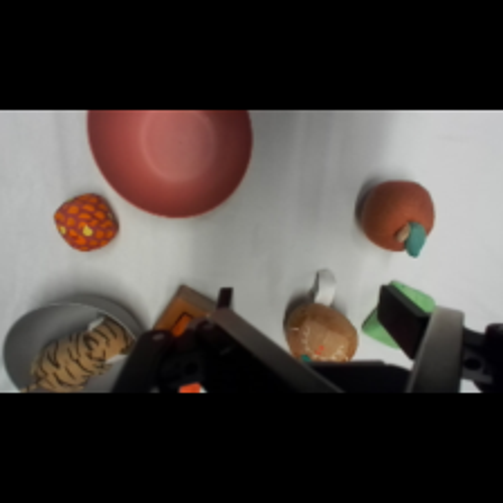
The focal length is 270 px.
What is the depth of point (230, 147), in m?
0.34
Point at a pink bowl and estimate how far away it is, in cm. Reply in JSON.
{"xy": [165, 162], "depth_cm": 35.1}
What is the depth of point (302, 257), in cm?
40.5
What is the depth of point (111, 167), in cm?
30.4
